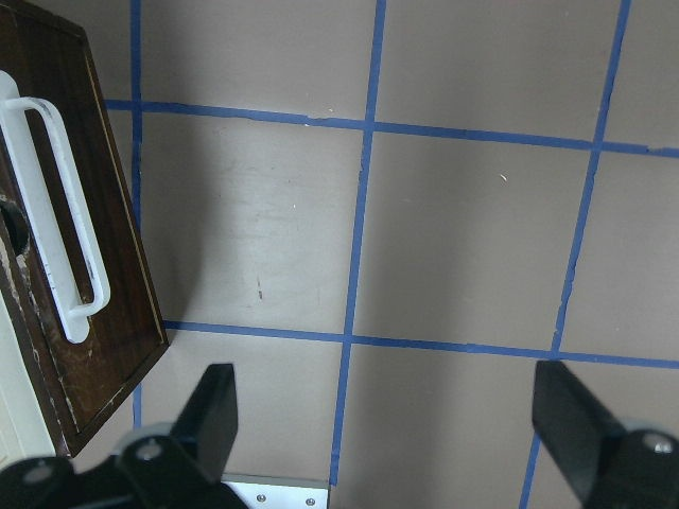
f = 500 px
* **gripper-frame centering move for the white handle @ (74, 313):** Left by 225 mm, down by 52 mm.
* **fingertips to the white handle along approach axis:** 208 mm.
